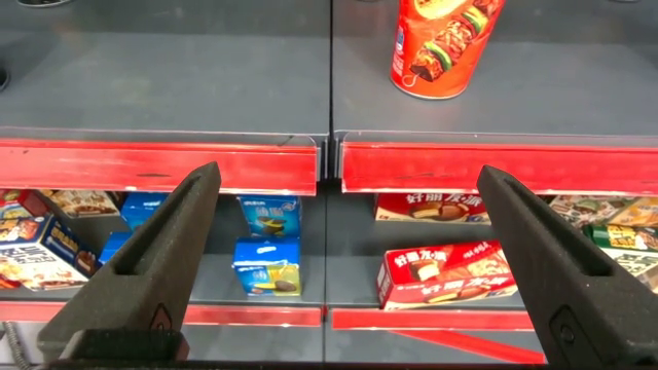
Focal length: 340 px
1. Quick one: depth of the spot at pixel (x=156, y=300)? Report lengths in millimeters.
76 millimetres
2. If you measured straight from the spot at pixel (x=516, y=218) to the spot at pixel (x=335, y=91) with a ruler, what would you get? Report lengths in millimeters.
203 millimetres
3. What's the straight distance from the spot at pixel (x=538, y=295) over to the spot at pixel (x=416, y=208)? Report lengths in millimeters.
561 millimetres
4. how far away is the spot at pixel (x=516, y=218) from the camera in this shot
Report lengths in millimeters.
101 millimetres
